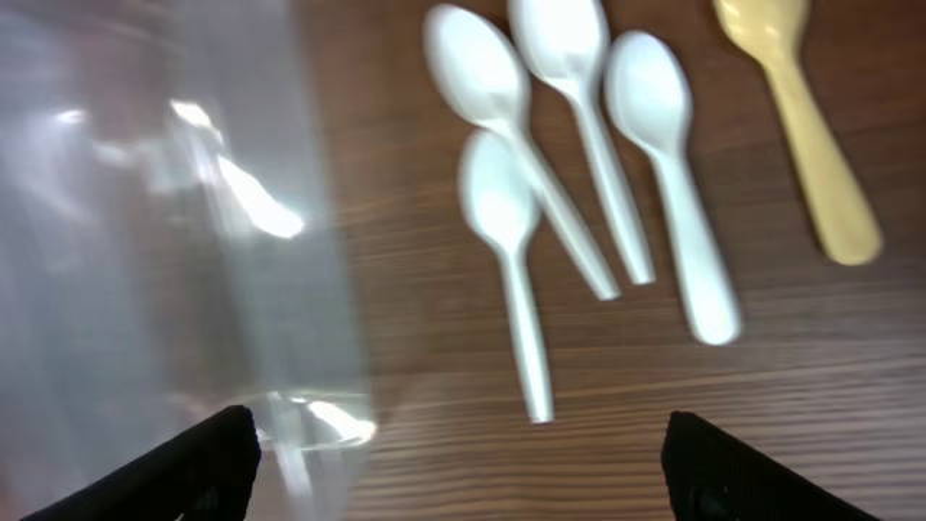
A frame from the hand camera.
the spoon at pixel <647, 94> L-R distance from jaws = Right: 9.0 cm.
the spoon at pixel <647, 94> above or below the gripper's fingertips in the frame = Above.
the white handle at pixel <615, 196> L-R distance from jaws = Right: 8.0 cm.
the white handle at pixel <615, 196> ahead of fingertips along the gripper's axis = 16.2 cm.
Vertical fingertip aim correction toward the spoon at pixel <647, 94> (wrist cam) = Up.
